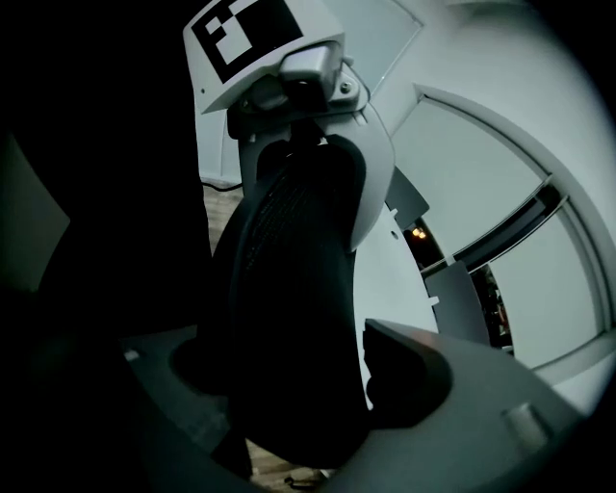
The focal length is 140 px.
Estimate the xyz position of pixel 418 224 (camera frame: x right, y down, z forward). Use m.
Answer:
(0.844, -0.141, 0.945)

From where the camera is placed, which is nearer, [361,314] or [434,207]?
[361,314]

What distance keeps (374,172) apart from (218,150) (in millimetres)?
1732

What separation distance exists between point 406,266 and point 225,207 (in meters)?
1.660

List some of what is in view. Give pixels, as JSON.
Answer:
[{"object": "backrest", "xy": [288, 317]}]

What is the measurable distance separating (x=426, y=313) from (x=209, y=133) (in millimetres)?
2183

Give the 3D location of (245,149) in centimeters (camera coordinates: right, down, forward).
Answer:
(-5.5, -8.3, 10.9)

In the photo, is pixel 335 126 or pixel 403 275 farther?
pixel 403 275

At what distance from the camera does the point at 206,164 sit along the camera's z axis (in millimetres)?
1299

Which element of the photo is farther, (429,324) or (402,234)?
(402,234)

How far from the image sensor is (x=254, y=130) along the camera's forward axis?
100 mm

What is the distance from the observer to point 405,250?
802mm

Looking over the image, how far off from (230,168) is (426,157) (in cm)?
192.2

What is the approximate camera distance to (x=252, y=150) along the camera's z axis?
0.356 ft

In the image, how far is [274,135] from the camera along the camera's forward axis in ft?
0.331

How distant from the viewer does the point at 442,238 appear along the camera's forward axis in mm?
778

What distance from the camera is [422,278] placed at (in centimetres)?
72.4

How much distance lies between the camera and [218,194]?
144.0cm
